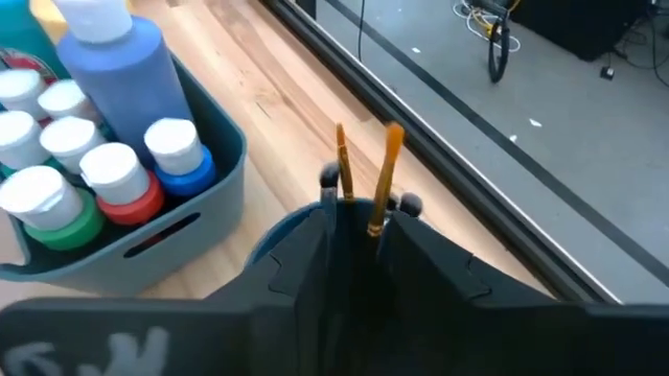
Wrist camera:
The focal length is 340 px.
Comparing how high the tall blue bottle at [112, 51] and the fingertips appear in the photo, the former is higher.
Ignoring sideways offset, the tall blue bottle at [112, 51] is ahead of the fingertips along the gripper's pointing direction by 81 millimetres.
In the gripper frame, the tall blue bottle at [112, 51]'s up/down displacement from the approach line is 61 millimetres up.
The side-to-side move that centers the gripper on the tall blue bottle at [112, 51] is 118 millimetres to the left.
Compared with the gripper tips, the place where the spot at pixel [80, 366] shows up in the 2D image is lower.
